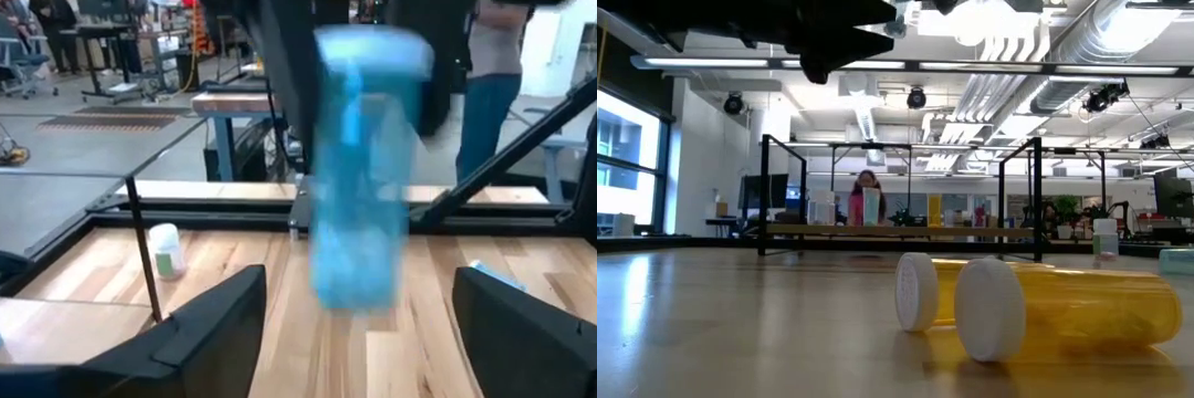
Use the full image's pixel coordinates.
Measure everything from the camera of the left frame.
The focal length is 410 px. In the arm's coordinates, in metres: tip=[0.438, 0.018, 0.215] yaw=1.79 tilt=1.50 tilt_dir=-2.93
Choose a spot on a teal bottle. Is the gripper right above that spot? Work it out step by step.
Teal bottle: at (362, 174)
Going straight down, the gripper lands at: (368, 286)
Error right in the picture ≈ -0.002 m
Error up in the picture ≈ 0.011 m
Picture right, in the arm's axes = (cos(yaw), sin(yaw)) = (cos(1.79), sin(1.79)) = (-0.217, 0.976)
Picture up, in the arm's axes = (-sin(yaw), cos(yaw)) = (-0.976, -0.217)
Move = error right · picture right + error up · picture up = -0.002 · (-0.217, 0.976) + 0.011 · (-0.976, -0.217) = (-0.010, -0.004) m
New position = tip + move = (0.438, 0.018) + (-0.010, -0.004) = (0.428, 0.014) m
Length of the move = √((-0.010)² + (-0.004)²) = 0.011 m
Lined up (within 0.02 m)? 0.011 < 0.02, so yes
